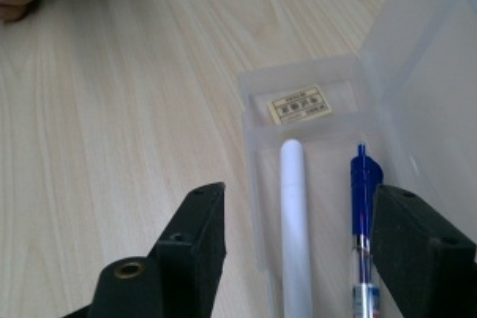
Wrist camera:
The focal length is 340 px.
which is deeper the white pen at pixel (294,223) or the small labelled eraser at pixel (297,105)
The small labelled eraser.

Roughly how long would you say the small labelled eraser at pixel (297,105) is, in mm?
34 mm.

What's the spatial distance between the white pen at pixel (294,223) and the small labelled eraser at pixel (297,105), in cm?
8.0 cm.

